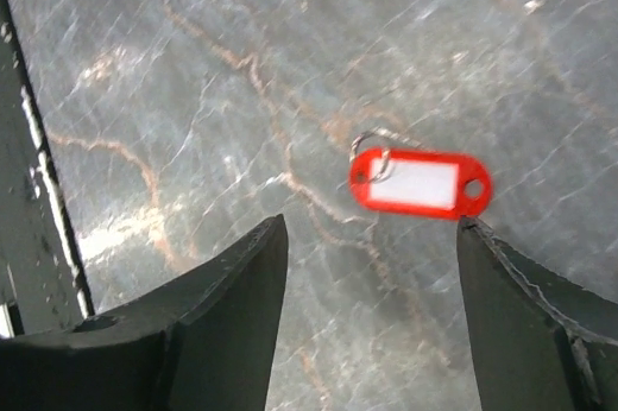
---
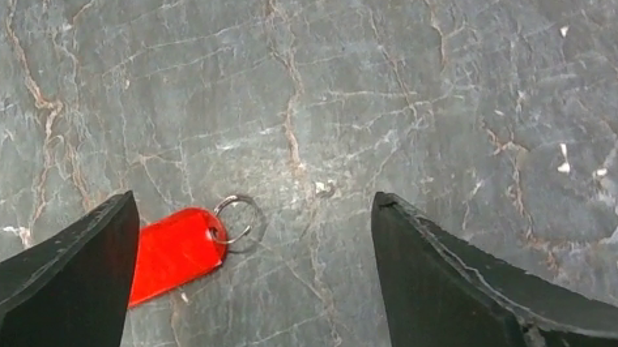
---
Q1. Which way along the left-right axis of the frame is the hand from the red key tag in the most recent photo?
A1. Right

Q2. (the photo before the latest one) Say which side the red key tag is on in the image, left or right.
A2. Right

